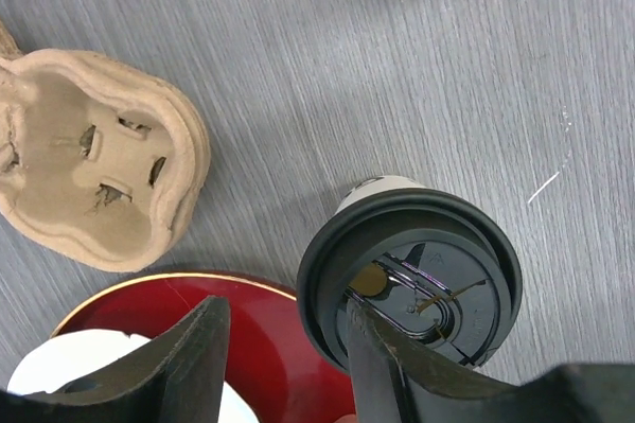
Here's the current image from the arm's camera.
How far is the round black plastic sip lid located at x=419, y=253 displaced sideways from the gripper fingers, in millimeters? A rough figure will do.
right by 47 mm
Fingertips: closer than 300 mm to the red plate located at x=297, y=394?
yes
Tell me how much farther the gripper must advance to line up with the round black plastic sip lid located at x=419, y=253. Use millimeters. A rough figure will do.
14 mm
